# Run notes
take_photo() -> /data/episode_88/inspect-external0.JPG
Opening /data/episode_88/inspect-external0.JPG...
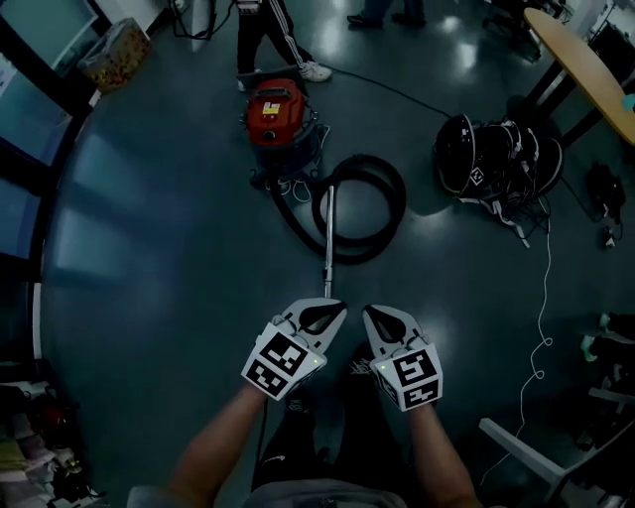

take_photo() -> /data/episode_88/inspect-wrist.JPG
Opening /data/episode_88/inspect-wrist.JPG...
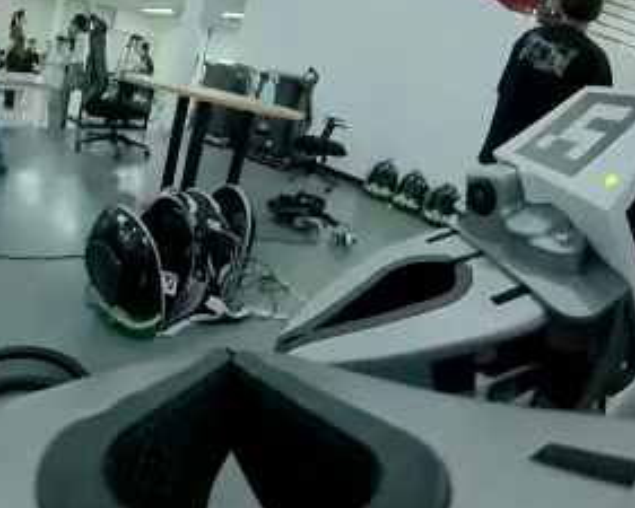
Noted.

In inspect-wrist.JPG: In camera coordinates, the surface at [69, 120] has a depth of 2.90 metres.
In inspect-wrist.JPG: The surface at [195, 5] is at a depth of 3.27 metres.
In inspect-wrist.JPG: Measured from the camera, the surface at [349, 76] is 3.56 metres away.
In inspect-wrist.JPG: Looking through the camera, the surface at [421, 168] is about 3.73 metres away.
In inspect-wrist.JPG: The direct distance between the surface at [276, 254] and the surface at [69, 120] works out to 3.02 metres.
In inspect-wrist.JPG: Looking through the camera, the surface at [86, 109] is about 2.16 metres away.
